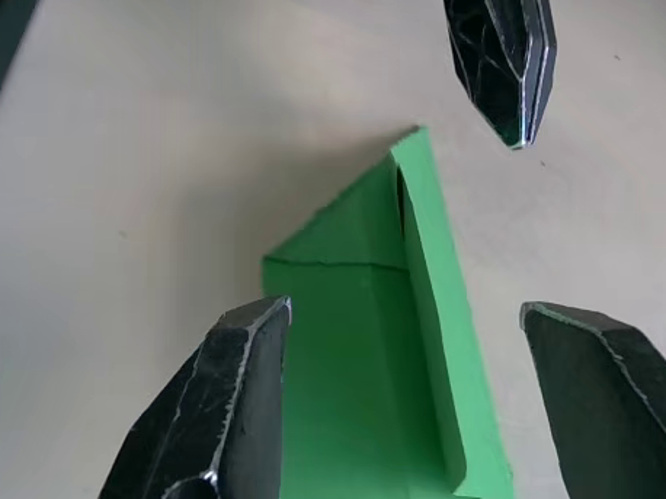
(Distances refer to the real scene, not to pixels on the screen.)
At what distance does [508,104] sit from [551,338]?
8.4 centimetres

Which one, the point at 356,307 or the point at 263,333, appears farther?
the point at 356,307

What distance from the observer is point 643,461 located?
64 mm

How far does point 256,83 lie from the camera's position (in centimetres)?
21.4

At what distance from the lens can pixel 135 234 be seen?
0.166 m

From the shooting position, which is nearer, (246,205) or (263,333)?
(263,333)

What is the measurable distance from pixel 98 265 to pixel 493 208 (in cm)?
14.6

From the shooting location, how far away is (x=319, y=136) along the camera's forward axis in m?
0.212

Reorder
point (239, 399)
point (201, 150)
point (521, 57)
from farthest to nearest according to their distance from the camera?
point (201, 150) > point (521, 57) > point (239, 399)

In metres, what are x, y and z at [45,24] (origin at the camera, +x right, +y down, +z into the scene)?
(-0.095, -0.075, 0.194)

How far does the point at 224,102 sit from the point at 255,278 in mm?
68

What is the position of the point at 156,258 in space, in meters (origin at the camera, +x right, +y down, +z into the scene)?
(-0.050, 0.002, 0.165)

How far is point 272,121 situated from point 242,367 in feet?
0.486

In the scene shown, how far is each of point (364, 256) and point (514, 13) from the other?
8.1cm

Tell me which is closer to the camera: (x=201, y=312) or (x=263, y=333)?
(x=263, y=333)

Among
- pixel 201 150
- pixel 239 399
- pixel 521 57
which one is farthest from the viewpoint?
pixel 201 150

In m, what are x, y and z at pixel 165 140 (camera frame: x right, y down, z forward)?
(-0.054, -0.035, 0.185)

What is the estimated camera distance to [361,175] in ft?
0.653

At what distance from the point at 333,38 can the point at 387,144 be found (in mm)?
58

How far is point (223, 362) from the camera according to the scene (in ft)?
0.239

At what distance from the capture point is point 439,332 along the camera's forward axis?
163 millimetres

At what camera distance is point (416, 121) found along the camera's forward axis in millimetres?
236

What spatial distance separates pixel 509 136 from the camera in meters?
0.158
